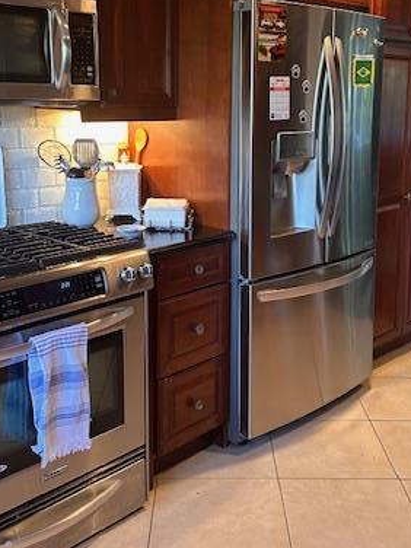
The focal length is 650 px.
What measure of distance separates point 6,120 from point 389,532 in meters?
1.95

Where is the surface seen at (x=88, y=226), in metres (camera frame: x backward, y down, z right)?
(-2.45, -0.18, -0.44)

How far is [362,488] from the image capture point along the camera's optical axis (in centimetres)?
246

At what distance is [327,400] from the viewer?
290 cm

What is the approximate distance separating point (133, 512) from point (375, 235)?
160 centimetres

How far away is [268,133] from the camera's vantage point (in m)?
2.34

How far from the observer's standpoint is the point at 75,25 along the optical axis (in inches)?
83.0

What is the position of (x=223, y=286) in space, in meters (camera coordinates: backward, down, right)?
(-2.49, 0.04, 0.07)

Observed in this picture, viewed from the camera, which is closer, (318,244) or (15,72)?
(15,72)

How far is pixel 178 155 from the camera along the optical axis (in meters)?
2.60

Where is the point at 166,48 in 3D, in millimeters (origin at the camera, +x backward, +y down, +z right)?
(-2501, -887, -153)

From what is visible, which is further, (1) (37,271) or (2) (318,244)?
(2) (318,244)

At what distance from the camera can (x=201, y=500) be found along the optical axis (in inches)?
94.1

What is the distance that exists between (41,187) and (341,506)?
1599 mm

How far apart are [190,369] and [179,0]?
1.41m

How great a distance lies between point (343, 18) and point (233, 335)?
1316 millimetres

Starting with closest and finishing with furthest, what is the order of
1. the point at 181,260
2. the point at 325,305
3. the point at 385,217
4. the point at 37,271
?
the point at 37,271
the point at 181,260
the point at 325,305
the point at 385,217

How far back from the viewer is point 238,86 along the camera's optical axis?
2.30 metres

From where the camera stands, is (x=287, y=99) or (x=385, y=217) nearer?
(x=287, y=99)

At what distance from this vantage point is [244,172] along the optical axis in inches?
93.0

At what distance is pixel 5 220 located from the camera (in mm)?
2442

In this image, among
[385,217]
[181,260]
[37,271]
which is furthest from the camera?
[385,217]

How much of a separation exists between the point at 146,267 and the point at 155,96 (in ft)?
2.50
